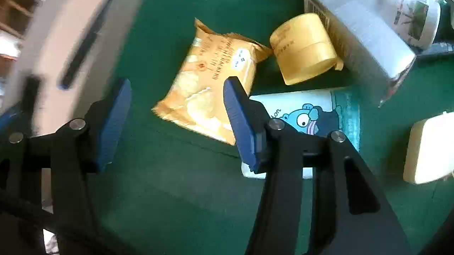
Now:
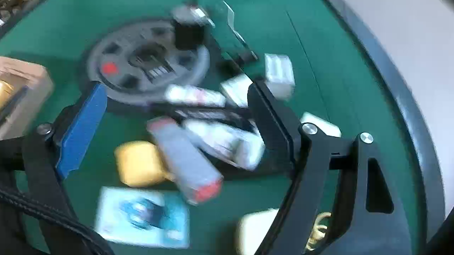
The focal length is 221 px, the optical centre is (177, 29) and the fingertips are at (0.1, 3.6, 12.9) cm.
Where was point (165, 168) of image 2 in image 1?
[337, 50]
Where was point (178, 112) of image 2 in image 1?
out of view
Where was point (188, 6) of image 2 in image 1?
out of view
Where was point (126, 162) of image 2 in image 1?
[291, 47]
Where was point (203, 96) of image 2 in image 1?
out of view
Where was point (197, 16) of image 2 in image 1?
out of view
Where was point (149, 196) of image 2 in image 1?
[312, 99]
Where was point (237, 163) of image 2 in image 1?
[419, 39]
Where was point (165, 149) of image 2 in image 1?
[341, 21]
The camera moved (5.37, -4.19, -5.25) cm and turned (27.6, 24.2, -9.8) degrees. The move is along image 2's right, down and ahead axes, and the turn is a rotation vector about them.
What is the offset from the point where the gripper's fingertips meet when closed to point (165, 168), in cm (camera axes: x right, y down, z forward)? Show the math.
Same point in image 1: (337, 50)
Lens distortion: too large to triangulate
Depth by eye ≈ 16.6 cm
Right of the camera ≈ -1.0 cm
Down from the camera ≈ 12.2 cm
Offset = (right, down, depth) − fingertips = (-1.0, 12.2, 16.6) − (0.1, 3.6, 12.9) = (-1.1, 8.6, 3.7) cm
Between the fingers? no
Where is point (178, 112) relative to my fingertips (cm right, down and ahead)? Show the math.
Same point in image 1: out of view, so can't triangulate
Depth by eye ≈ 21.2 cm
Right of the camera ≈ 0.1 cm
Down from the camera ≈ 8.5 cm
Offset = (right, down, depth) − fingertips = (0.1, 8.5, 21.2) − (0.1, 3.6, 12.9) = (0.0, 4.9, 8.3) cm
Between the fingers? no
